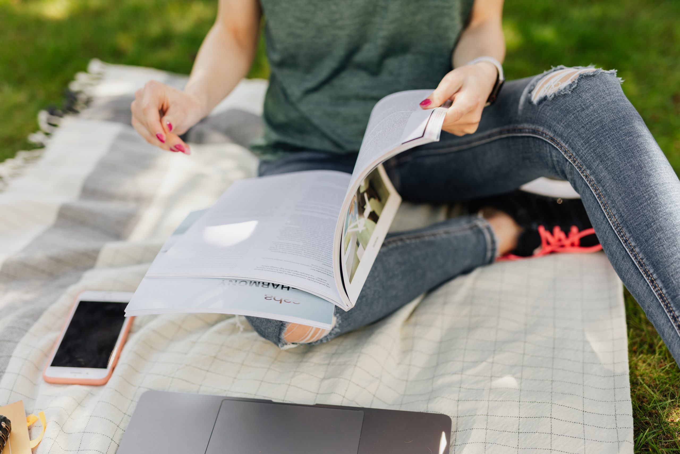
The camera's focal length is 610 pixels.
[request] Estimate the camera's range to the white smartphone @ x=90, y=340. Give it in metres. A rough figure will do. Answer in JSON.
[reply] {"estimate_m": 0.69}
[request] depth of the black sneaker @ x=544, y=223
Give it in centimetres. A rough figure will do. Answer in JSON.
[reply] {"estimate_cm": 79}
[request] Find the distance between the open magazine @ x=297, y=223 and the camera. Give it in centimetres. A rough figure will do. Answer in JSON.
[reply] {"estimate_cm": 61}
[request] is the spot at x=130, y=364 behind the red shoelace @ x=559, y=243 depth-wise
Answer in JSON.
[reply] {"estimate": false}
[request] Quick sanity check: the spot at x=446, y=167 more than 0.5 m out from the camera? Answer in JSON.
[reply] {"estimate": true}
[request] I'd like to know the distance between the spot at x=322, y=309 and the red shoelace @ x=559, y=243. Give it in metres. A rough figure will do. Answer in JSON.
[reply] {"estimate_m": 0.39}
